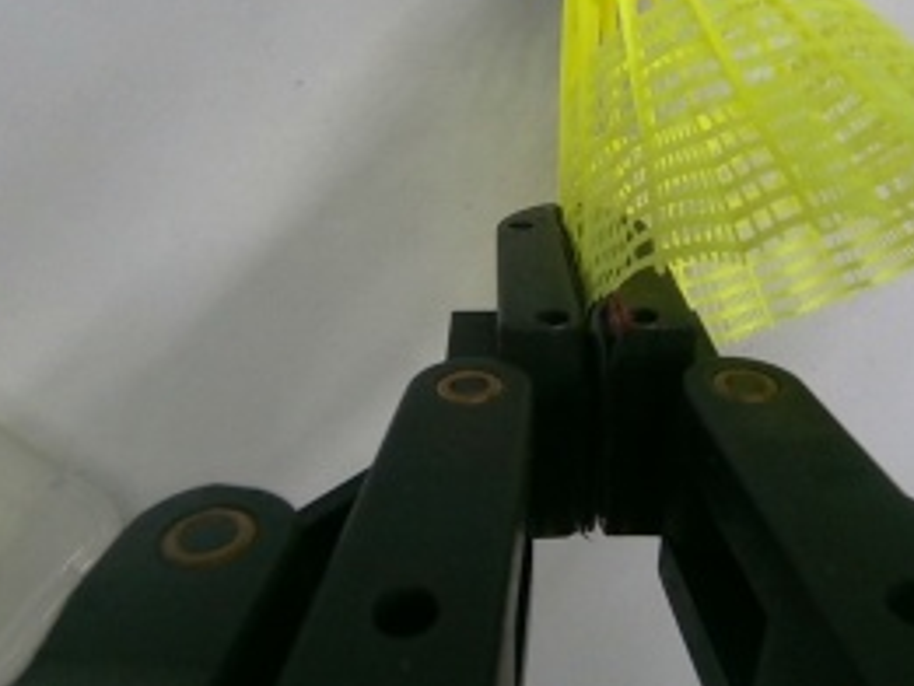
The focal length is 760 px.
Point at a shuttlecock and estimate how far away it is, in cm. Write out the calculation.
Location: (765, 145)
Endpoints: (660, 264), (862, 0)
Size in pixels = sqrt((862 - 660)^2 + (264 - 0)^2) = 332 px
True size ≈ 4.0 cm
Distance from the camera = focal length * true size / size in pixels = 760 * 4.0 / 332 = 9.2 cm
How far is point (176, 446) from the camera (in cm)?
12.4
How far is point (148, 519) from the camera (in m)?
0.063
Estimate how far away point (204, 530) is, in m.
0.062
